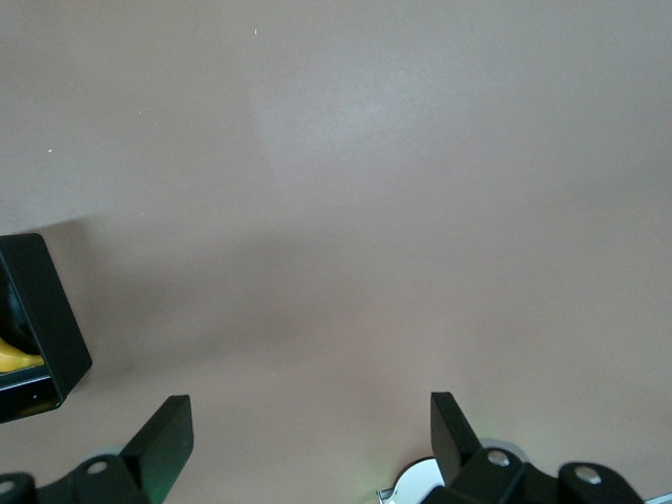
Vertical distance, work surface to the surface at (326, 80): 0.000 m
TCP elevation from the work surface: 0.471 m
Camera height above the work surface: 0.620 m
